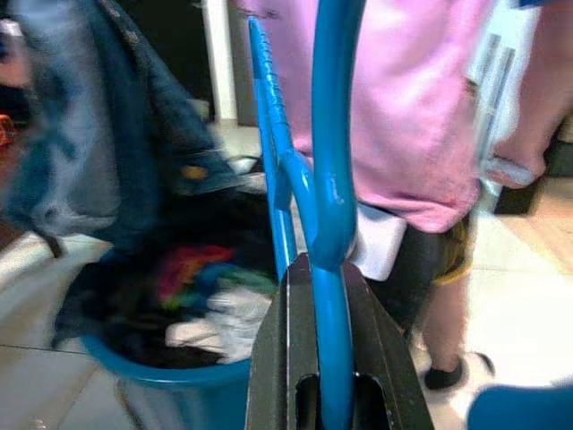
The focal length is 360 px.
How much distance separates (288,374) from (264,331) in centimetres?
1.3

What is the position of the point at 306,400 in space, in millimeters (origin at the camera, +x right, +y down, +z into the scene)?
(4, 34, 63)

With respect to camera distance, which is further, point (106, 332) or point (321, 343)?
point (106, 332)

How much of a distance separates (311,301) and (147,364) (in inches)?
14.14

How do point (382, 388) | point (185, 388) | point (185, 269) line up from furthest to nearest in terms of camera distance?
1. point (185, 269)
2. point (185, 388)
3. point (382, 388)

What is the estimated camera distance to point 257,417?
61 mm

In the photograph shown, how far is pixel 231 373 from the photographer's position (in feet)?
1.144

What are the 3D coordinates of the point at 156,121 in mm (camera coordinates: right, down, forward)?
(-148, -99, 410)

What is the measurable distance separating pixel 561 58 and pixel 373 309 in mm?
535

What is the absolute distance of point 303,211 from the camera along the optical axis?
0.078 meters

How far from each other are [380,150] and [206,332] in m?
0.290

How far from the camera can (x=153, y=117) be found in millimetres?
404

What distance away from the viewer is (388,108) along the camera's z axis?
0.385m

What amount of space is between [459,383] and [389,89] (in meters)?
0.934

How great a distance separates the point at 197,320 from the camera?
1.359ft

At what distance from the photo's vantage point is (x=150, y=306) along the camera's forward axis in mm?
415

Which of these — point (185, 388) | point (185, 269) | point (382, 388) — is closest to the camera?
point (382, 388)

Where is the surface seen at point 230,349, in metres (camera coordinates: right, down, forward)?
(-0.058, 0.147, 0.372)

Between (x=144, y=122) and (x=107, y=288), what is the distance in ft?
0.674

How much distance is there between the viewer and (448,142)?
0.450m

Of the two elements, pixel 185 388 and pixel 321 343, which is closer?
pixel 321 343

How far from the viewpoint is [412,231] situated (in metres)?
0.481
